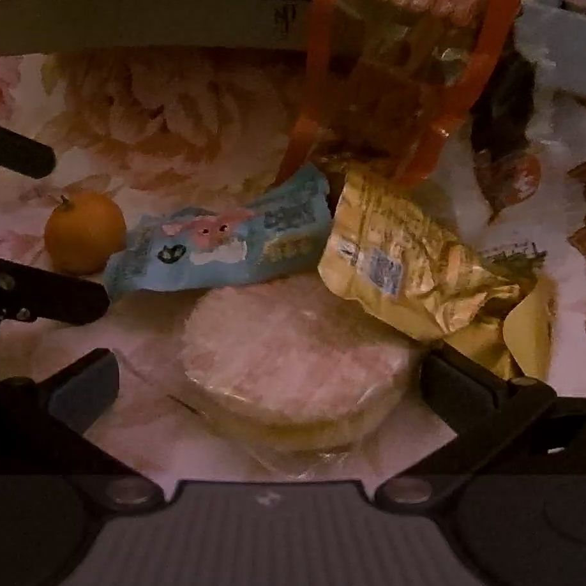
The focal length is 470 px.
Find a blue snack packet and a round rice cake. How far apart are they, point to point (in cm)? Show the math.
Blue snack packet: pixel (278, 235), depth ≈ 15.8 cm
Round rice cake: pixel (299, 370), depth ≈ 12.4 cm
Offset across the image ≈ 3.7 cm
Depth offset = 15.8 - 12.4 = 3.4 cm
Distance = √(offset across the image² + depth offset²) = √(3.7² + 3.4²) = 5.0 cm
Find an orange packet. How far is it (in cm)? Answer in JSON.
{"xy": [417, 1], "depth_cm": 15.3}
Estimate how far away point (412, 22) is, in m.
0.16
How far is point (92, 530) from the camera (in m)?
0.05
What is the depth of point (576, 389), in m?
0.14
